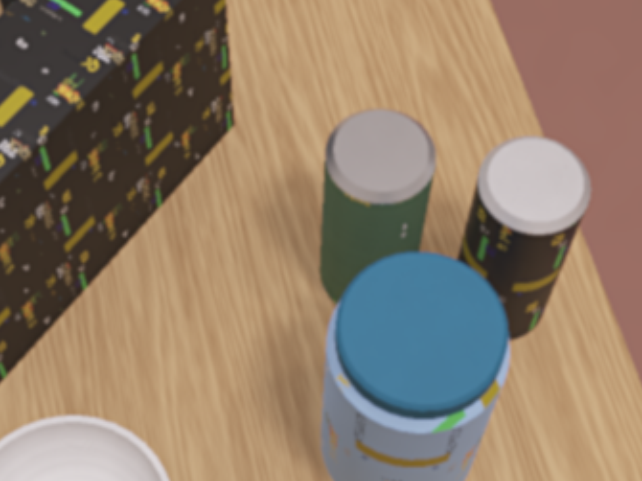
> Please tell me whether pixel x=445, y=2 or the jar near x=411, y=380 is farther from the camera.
pixel x=445, y=2
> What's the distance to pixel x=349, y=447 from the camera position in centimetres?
about 61.2 cm
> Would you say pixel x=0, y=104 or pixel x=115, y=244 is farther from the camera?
pixel x=115, y=244
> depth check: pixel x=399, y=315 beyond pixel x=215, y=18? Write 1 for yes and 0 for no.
0
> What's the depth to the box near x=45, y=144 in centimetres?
about 60.0 cm
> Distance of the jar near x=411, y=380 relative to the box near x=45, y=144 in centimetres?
about 19.9 cm
